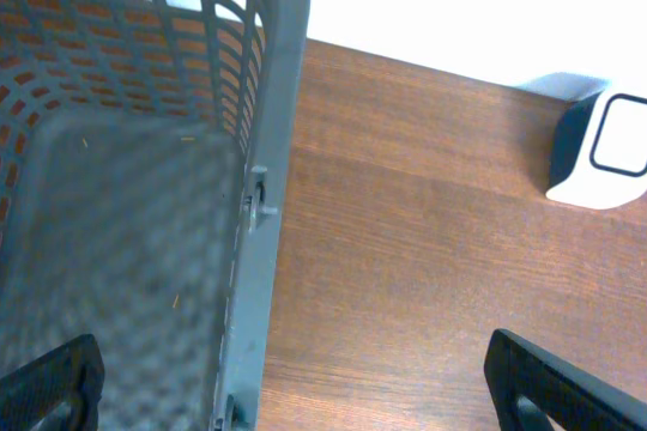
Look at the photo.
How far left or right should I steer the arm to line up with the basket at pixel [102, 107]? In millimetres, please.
For the basket: 218 mm to the left.
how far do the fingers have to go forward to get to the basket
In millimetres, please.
370 mm forward.
